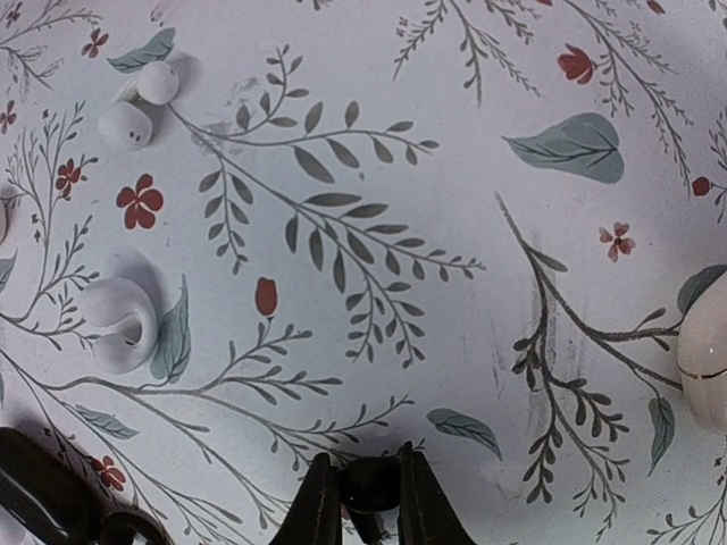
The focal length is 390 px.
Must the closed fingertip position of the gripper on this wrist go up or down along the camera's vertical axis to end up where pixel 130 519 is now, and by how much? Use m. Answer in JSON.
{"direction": "down", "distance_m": 0.036}

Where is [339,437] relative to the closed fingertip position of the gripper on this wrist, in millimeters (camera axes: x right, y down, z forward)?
(-8, -8, 2)

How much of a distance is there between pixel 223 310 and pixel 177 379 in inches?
1.05

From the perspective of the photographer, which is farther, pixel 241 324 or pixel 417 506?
pixel 241 324

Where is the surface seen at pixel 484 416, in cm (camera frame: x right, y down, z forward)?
(3.1, 3.8, 9.2)

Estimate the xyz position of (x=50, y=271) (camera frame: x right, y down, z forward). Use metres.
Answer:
(-0.108, 0.001, 0.102)

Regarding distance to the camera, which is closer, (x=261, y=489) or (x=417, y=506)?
(x=417, y=506)

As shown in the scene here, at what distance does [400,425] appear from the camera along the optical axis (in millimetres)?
94

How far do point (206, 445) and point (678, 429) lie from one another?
146 mm

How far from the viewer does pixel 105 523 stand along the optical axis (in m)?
0.10

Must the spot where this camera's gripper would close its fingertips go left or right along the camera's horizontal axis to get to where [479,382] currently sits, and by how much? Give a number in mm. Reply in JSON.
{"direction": "right", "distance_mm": 27}

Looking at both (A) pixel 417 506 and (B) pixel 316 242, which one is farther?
(B) pixel 316 242

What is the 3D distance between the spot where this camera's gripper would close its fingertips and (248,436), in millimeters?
35

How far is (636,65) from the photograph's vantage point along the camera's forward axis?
3.28 inches

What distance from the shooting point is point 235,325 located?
9.7 cm

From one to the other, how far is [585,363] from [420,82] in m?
0.09

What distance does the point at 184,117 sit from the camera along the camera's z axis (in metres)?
0.10

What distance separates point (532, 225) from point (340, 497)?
0.258 feet

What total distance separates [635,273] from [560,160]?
0.04m

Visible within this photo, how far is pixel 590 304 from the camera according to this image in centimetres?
8.8

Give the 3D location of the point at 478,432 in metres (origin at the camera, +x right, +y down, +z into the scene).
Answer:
(0.030, 0.042, 0.092)

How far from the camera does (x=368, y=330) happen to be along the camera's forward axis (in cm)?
9.4

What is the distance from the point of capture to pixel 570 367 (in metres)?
0.09

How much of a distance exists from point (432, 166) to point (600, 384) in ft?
0.24

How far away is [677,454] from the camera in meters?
0.09
